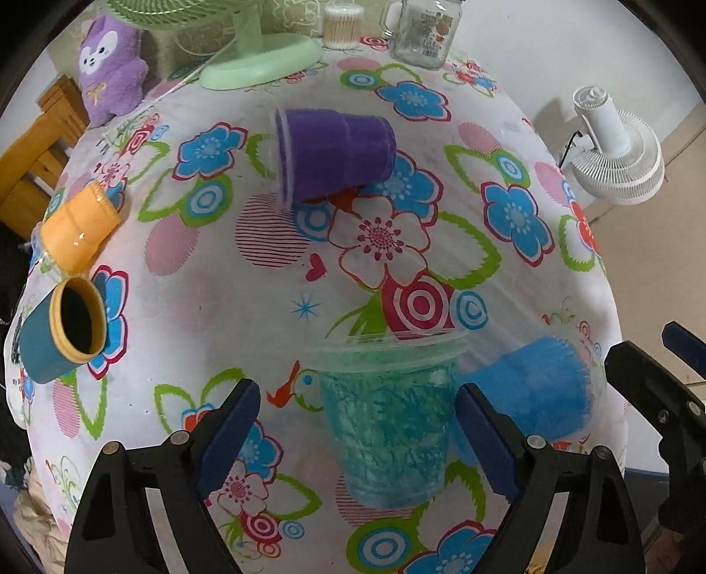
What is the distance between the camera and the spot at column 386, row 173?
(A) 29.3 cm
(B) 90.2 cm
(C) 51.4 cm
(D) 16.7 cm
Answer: D
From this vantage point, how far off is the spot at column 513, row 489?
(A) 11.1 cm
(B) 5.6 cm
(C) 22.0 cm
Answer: B
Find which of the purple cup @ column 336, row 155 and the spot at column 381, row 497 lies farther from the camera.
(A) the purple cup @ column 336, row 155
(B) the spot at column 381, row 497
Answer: A
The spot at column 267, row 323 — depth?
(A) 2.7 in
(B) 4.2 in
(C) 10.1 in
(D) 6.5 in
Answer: D
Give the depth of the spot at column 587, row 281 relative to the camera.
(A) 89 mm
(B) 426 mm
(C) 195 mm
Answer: C
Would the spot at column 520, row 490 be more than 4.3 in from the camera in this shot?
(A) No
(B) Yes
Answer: A
